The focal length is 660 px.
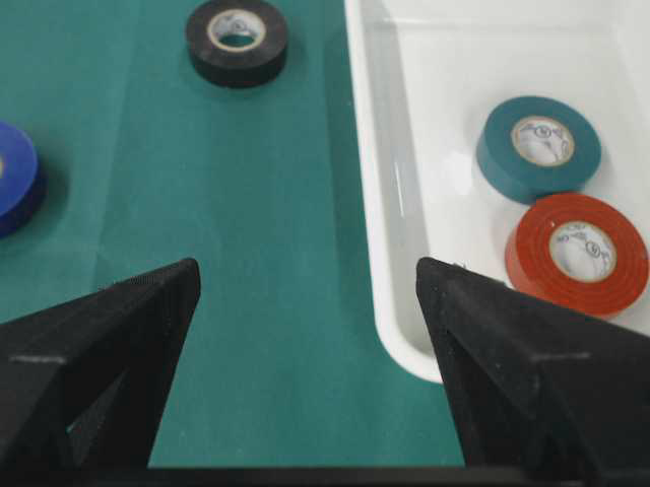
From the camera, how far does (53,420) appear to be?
86 mm

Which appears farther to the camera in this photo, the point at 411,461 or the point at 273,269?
the point at 273,269

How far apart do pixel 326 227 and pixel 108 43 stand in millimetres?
195

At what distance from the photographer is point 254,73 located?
41.0cm

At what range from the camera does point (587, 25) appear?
1.529 feet

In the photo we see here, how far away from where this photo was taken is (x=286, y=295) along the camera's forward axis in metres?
0.353

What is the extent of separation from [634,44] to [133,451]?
0.451 m

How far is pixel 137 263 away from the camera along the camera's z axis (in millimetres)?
355

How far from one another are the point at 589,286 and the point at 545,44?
0.197 metres

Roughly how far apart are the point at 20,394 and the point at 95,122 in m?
0.346

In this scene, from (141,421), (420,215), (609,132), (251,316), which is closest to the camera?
(141,421)

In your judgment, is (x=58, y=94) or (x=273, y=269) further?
(x=58, y=94)

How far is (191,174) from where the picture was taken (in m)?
0.385

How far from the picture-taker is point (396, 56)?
0.439m

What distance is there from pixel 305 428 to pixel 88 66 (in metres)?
0.266

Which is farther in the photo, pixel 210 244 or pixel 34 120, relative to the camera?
pixel 34 120

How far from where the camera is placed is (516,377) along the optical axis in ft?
0.317

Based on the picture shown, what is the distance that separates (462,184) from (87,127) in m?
0.227

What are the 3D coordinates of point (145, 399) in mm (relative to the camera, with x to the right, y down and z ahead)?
(-33, 28, 125)

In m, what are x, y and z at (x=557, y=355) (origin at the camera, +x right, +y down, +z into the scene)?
(0.032, 0.014, 0.090)

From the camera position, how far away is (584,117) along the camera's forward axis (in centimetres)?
40.2

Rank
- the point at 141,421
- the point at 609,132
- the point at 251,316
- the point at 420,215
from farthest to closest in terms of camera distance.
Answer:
the point at 609,132 > the point at 420,215 > the point at 251,316 > the point at 141,421

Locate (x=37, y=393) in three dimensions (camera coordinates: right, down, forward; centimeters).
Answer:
(-3.5, 1.7, 8.1)
